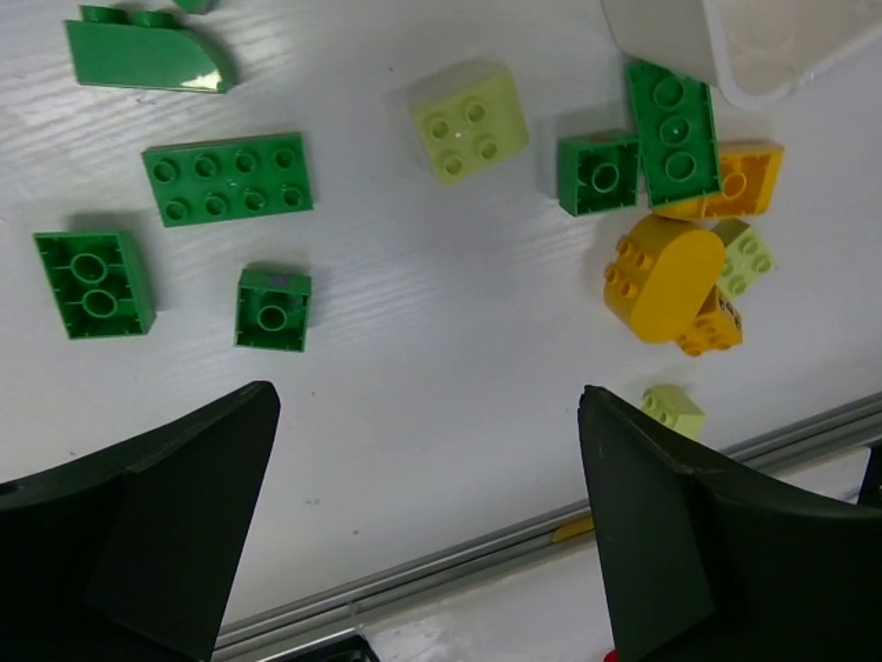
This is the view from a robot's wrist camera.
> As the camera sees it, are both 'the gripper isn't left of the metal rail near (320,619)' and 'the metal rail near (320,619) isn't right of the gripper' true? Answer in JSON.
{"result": "yes"}
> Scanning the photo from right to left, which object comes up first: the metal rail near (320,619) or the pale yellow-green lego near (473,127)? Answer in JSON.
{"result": "the pale yellow-green lego"}
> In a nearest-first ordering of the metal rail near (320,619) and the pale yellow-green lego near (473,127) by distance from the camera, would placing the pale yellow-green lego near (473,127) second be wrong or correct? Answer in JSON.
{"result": "wrong"}
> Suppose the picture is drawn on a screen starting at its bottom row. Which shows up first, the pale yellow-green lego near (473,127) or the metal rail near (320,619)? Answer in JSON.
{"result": "the metal rail"}
